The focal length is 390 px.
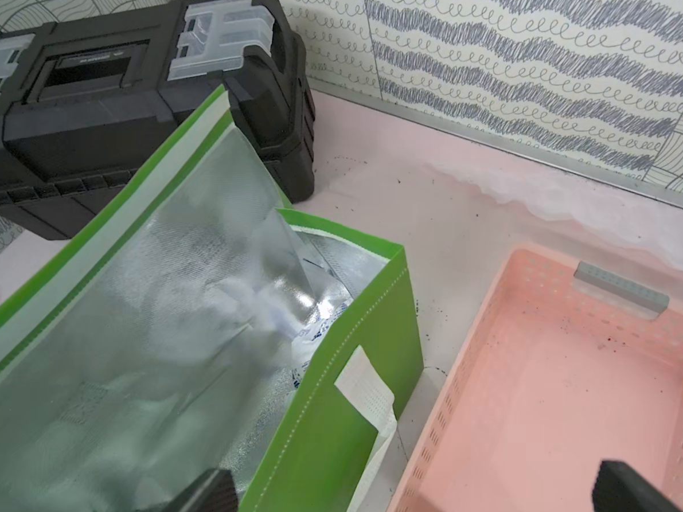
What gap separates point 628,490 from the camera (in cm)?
7.1

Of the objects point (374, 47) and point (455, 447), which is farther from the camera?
point (374, 47)

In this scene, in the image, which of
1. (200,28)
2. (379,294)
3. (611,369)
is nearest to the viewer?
(379,294)

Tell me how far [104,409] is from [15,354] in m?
0.066

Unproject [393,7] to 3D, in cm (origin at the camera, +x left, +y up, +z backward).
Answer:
(-7.2, 30.3, -50.8)

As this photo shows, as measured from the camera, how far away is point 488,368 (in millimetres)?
386

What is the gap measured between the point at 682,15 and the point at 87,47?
635 mm

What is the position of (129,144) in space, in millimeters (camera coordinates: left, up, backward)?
(225, 113, -475)

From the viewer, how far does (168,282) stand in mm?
270

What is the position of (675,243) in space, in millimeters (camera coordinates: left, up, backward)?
(-396, 14, -393)

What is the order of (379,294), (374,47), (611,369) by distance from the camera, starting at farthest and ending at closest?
(374,47) > (611,369) > (379,294)

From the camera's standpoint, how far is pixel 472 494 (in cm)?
33.8

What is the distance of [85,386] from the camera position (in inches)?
9.77

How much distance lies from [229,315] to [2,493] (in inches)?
5.78

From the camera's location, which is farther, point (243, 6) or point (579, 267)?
point (243, 6)

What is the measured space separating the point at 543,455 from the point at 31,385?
38.0 centimetres

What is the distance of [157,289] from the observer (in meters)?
0.266

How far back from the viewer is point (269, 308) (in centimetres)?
36.1

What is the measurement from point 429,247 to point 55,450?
1.221 feet

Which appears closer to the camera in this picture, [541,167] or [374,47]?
[541,167]

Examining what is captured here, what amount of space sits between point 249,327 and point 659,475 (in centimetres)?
39.1

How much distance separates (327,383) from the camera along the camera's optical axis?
207 millimetres

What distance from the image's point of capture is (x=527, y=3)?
1.302ft
